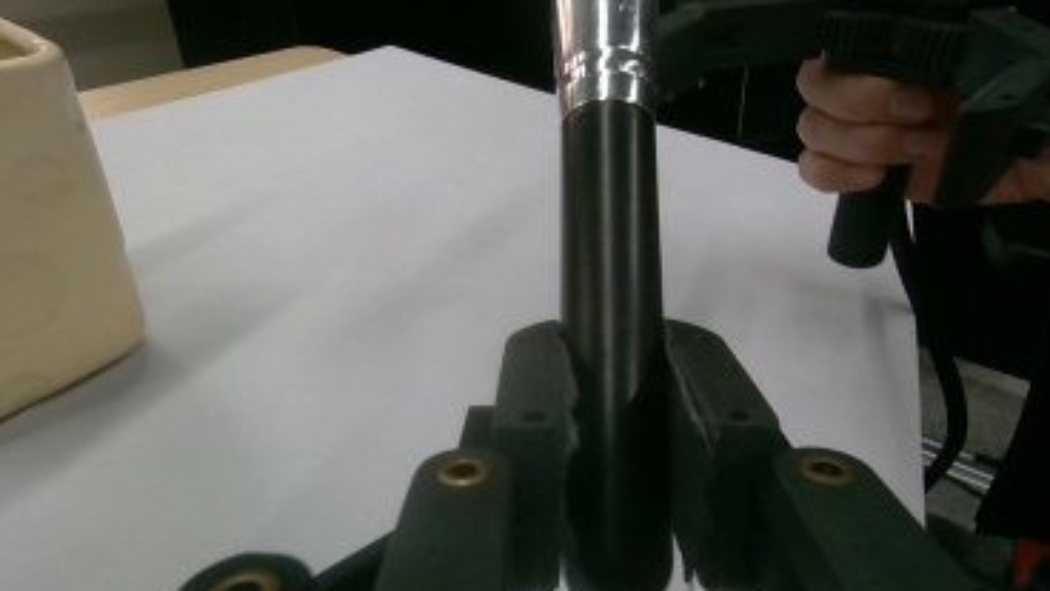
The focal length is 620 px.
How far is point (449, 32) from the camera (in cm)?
114.9
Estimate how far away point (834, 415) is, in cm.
27.1
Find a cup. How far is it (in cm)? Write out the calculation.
Location: (44, 309)
Edge pixels: (45, 41), (45, 395)
Size in pixels = 395 - 41 = 354 px
True size ≈ 11.0 cm
Depth = focal length * true size / size in pixels = 620 * 11.0 / 354 = 19.3 cm
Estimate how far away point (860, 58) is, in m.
0.201
